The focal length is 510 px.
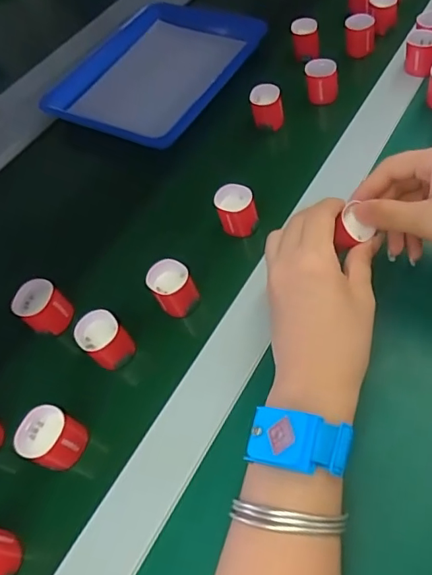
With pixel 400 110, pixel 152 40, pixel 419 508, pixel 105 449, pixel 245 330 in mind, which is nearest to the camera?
pixel 419 508

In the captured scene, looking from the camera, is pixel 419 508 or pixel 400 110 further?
pixel 400 110

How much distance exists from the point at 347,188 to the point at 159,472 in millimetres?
279

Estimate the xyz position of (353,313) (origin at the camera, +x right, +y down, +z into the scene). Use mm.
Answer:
(79, 15, 282)

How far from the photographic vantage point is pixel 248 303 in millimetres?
360

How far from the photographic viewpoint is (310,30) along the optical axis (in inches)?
19.80

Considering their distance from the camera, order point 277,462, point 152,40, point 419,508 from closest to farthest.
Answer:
point 277,462
point 419,508
point 152,40

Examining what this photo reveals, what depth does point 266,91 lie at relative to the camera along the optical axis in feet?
1.53

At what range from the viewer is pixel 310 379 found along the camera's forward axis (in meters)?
0.28

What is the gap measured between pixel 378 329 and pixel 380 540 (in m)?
0.12

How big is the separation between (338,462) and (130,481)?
0.14 metres

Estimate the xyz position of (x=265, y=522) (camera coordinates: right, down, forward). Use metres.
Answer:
(0.025, 0.109, 0.252)

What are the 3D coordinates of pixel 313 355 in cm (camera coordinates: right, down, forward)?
(5.5, 3.7, 28.0)

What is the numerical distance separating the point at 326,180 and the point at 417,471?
9.99 inches

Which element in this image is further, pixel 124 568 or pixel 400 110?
pixel 400 110

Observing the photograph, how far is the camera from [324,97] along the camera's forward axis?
1.554 feet

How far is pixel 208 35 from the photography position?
1.908 feet

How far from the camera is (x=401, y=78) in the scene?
464mm

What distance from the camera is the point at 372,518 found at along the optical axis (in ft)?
0.98

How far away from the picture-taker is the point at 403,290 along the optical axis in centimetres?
34.8

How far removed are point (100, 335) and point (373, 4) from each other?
0.44 metres

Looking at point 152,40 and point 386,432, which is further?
point 152,40

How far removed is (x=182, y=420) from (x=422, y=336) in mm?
169
